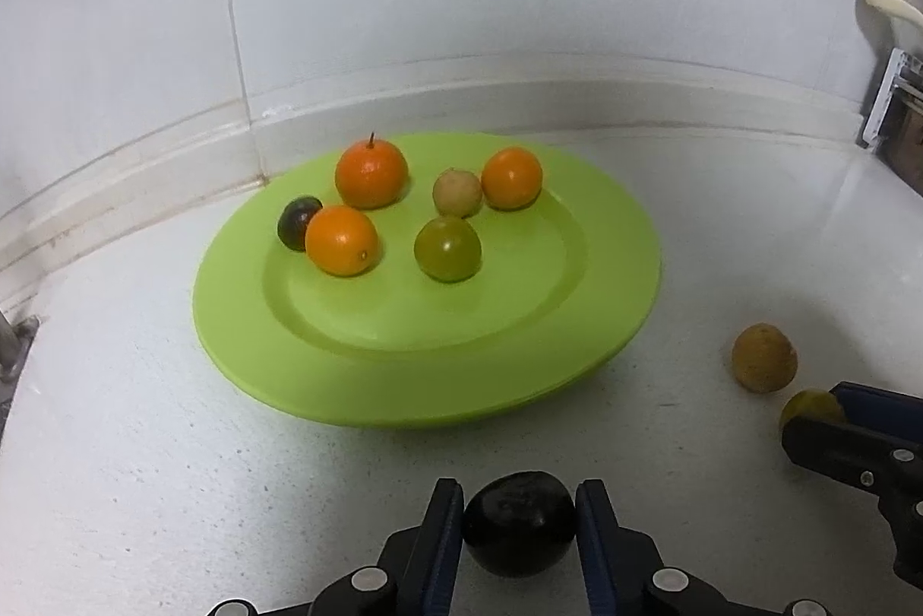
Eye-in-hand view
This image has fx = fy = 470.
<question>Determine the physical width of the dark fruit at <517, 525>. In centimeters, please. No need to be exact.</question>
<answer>The dark fruit at <517, 525> is roughly 3 cm across.</answer>
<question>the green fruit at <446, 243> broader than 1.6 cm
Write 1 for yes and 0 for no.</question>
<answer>1</answer>
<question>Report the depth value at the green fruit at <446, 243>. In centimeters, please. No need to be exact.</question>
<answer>The green fruit at <446, 243> is at a depth of 19 cm.</answer>
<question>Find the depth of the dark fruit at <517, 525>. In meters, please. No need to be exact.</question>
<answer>Along the camera's viewing axis, the dark fruit at <517, 525> is 0.11 m out.</answer>
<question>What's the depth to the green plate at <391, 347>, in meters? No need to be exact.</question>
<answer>Measured from the camera, the green plate at <391, 347> is 0.17 m away.</answer>
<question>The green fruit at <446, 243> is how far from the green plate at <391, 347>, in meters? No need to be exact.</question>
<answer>Measured point to point, the green plate at <391, 347> and the green fruit at <446, 243> are 0.05 m apart.</answer>
